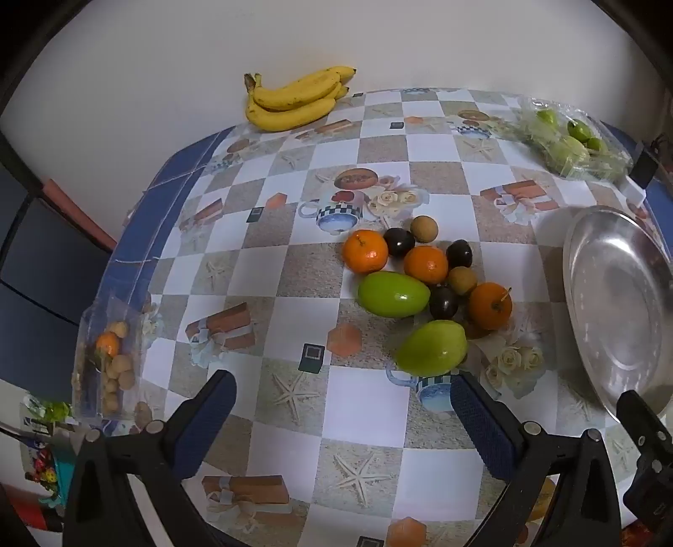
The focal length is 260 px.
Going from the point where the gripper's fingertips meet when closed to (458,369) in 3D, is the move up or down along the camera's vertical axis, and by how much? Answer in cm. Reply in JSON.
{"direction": "down", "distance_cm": 2.2}

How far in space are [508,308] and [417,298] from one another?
7.2 cm

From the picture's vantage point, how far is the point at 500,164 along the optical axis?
0.247 metres

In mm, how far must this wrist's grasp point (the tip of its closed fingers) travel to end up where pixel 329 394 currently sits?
83

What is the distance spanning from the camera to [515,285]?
194 millimetres

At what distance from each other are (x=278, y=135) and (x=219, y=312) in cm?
33.3

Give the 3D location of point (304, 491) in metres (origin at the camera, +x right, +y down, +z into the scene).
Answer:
(-0.030, 0.162, 0.168)

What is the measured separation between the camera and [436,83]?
0.342m

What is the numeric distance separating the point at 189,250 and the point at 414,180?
1.036ft

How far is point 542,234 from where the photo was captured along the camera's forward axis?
0.202 metres

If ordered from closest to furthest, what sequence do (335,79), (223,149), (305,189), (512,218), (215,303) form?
(512,218) → (215,303) → (305,189) → (335,79) → (223,149)

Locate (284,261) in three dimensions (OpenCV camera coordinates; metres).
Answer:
(-0.060, -0.037, 0.266)

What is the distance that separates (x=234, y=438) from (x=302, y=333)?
0.122 metres

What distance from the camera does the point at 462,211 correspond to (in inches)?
9.27

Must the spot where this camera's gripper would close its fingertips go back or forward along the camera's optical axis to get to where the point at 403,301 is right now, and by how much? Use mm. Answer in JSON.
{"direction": "forward", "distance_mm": 58}

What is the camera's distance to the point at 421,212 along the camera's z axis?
0.246 m

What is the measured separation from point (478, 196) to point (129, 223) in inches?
27.51

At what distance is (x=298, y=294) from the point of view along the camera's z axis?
0.245 m

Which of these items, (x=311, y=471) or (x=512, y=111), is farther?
(x=512, y=111)

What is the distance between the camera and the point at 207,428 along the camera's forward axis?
7.5cm

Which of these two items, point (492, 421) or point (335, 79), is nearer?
point (492, 421)

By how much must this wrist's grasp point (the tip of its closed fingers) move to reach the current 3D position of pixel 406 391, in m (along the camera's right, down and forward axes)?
(0.050, 0.038, 0.055)

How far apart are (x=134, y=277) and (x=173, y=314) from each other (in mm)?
175

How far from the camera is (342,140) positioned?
32.8cm

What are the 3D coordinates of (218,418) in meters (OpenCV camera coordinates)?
(-0.047, 0.047, 0.083)

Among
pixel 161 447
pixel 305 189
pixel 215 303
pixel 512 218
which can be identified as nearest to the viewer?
pixel 161 447

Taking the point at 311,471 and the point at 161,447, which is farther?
the point at 311,471
